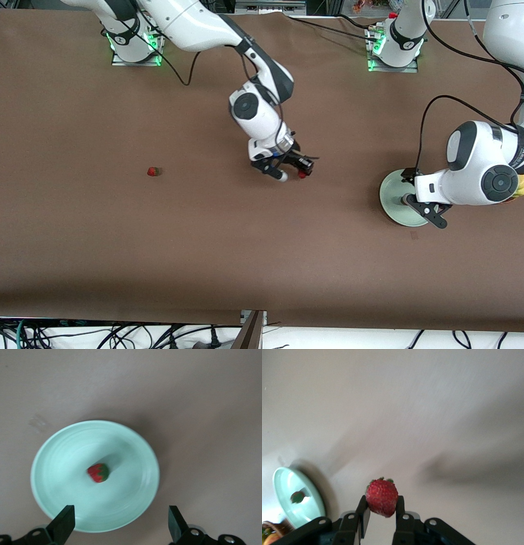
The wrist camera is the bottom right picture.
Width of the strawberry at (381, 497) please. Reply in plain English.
Side to side, the width of the strawberry at (381, 497) is about 3.1 cm.
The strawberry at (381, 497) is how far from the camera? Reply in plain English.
The z-distance from the camera to the strawberry at (381, 497) is 13.5 cm.
